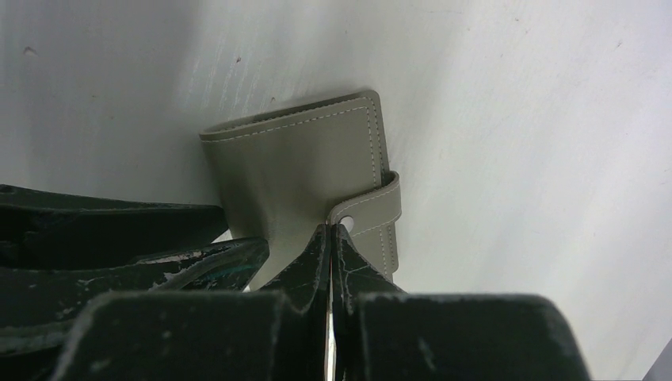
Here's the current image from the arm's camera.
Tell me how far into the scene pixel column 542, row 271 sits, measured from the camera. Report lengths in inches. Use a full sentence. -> Pixel column 542, row 271 lies at roughly 9.8 inches from the camera.
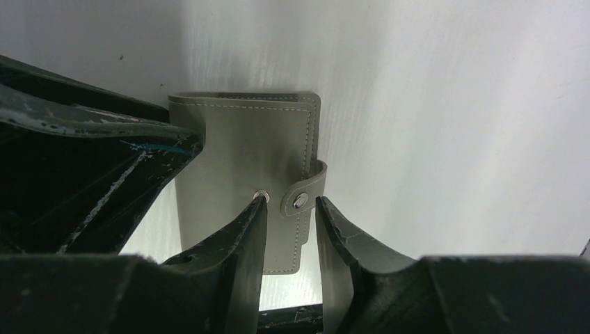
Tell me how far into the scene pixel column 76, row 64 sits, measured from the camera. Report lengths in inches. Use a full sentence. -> Pixel column 76, row 64 lies at roughly 5.3 inches from the camera.
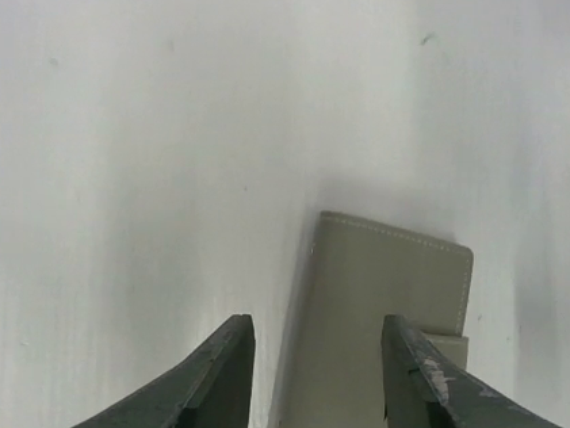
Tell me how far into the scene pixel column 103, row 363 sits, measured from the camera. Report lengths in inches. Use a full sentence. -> Pixel column 103, row 363 lies at roughly 8.4 inches from the camera.
